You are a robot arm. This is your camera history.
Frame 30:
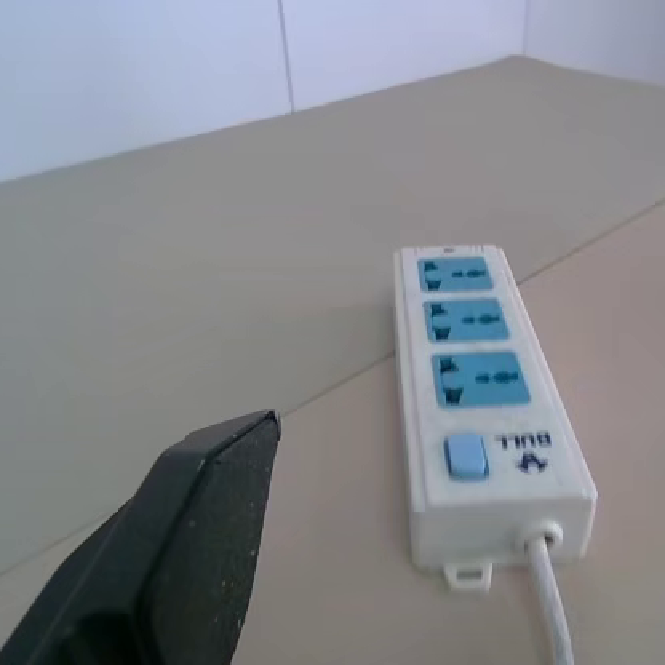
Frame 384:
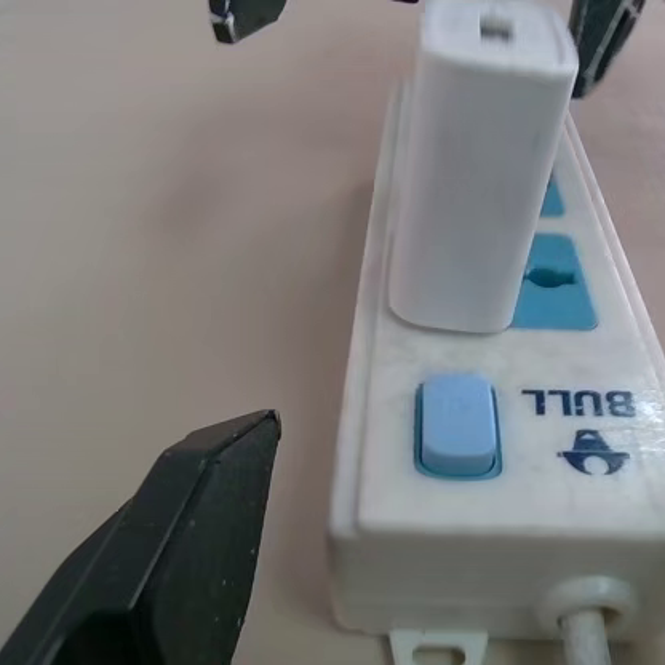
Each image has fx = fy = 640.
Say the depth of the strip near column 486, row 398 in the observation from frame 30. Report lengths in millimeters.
223 mm or so.

